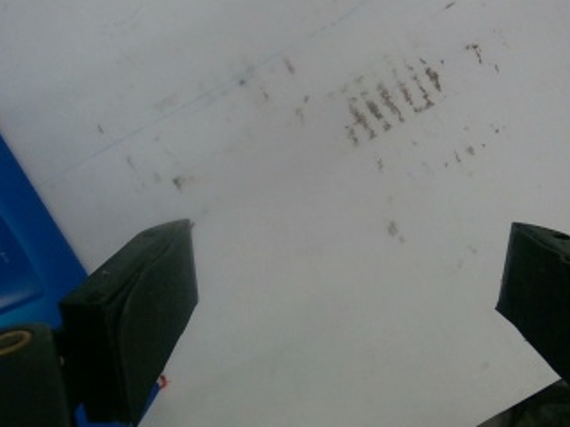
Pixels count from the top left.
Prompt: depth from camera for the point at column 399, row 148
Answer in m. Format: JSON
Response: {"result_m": 0.254}

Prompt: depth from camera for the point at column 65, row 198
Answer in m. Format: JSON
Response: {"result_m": 0.253}

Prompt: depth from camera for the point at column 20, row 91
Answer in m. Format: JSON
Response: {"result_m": 0.247}

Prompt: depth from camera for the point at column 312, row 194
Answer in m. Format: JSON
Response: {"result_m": 0.256}

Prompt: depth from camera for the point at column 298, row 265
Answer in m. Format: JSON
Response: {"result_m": 0.260}

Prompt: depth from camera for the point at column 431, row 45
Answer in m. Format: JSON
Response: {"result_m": 0.247}

